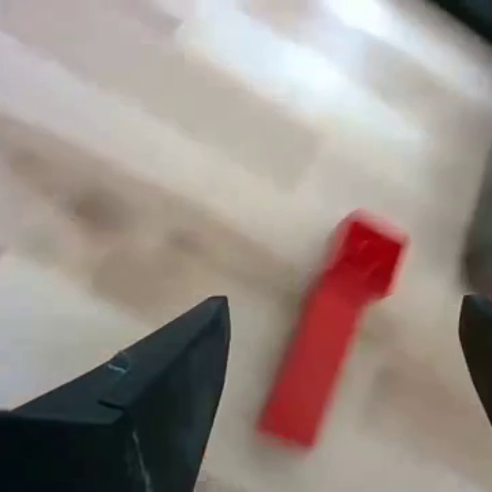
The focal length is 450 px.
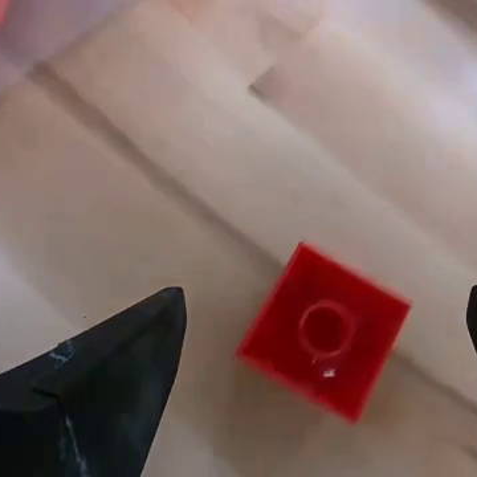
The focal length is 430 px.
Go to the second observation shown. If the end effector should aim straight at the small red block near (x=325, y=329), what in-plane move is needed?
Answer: left: 0.4cm, then down: 0.3cm
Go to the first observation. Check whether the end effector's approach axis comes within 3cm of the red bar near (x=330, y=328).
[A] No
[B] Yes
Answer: A
